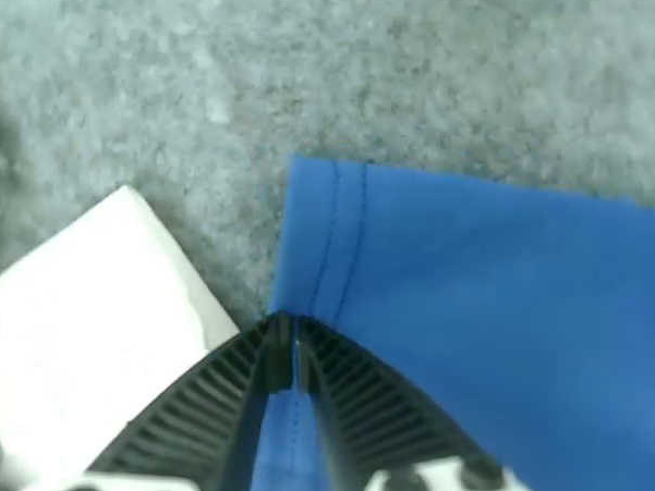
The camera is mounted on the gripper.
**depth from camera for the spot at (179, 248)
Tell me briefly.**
Estimated at 12.5 cm.

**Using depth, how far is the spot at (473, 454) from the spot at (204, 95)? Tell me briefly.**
Approximately 9.9 cm.

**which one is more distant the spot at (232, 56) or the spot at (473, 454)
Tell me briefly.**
Looks like the spot at (232, 56).

